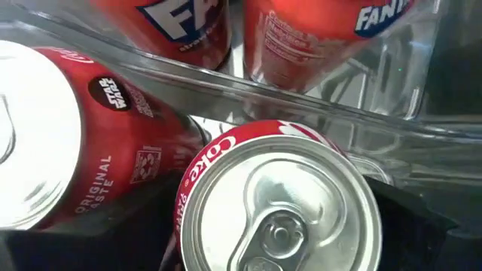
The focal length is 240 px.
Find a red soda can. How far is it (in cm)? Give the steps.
Pixel: (279, 203)
Edges: (177, 195), (373, 195)
Apparent span = 373 - 177 = 196 px
True span ≈ 5.8 cm
Distance from the camera = focal length · true span / apparent span = 240 · 5.8 / 196 = 7.1 cm
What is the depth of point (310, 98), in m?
0.180
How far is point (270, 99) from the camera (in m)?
0.181
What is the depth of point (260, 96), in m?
0.181
